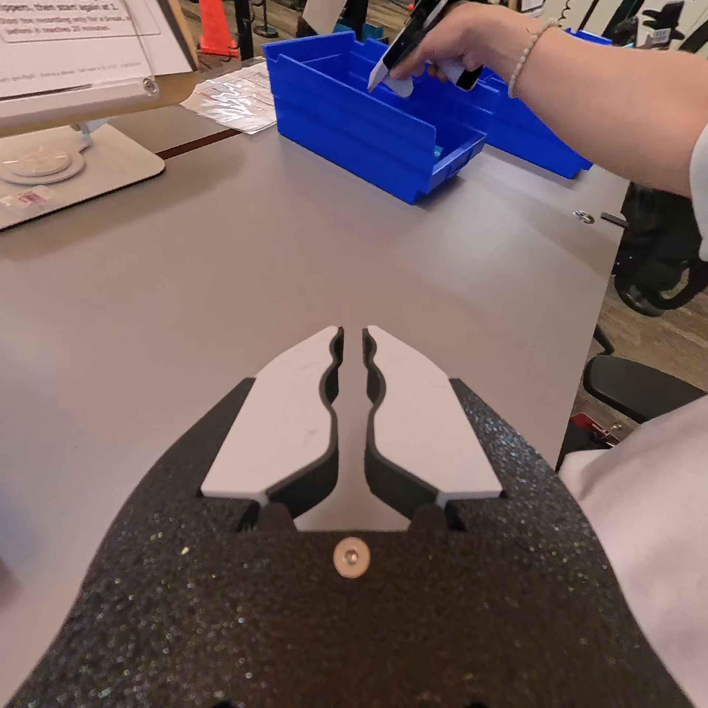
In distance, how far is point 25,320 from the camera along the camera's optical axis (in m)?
0.253

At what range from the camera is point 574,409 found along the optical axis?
1.119 meters

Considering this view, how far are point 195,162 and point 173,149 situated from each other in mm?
44

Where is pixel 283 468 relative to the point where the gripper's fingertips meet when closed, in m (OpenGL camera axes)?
(-0.016, -0.036, 0.076)

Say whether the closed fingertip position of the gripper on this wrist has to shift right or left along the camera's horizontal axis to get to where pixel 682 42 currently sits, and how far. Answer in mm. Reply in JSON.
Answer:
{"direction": "right", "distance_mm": 1974}

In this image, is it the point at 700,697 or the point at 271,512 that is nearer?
the point at 271,512

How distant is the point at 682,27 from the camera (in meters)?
4.205

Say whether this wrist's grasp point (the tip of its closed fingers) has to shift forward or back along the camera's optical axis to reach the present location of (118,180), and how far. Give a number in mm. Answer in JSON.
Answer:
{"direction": "forward", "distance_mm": 219}

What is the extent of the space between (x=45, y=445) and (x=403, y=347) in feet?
0.855

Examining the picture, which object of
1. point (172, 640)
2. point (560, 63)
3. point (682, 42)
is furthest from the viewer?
point (682, 42)

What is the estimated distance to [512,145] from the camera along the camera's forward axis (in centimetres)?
63.1

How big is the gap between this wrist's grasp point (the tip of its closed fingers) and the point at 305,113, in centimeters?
45.2

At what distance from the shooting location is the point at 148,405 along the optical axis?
0.231 meters

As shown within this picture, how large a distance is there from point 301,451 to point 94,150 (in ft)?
1.762

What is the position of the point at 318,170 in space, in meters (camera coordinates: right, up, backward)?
(-0.054, 0.278, -0.450)

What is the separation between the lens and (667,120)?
0.282m

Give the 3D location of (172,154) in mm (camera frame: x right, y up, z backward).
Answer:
(-254, 279, -416)

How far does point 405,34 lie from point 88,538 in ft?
1.961

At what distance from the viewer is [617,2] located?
4.316m

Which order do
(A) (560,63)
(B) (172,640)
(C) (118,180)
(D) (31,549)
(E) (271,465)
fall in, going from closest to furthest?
1. (B) (172,640)
2. (E) (271,465)
3. (D) (31,549)
4. (A) (560,63)
5. (C) (118,180)

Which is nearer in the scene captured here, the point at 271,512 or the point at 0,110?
the point at 271,512

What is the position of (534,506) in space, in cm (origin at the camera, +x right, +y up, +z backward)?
(3.7, -3.1, -6.0)

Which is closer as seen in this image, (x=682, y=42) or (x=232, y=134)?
(x=232, y=134)

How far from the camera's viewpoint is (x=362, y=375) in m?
0.273

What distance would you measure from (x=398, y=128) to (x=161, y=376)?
1.264ft

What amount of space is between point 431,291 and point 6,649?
1.317 ft

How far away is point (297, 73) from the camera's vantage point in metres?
0.398
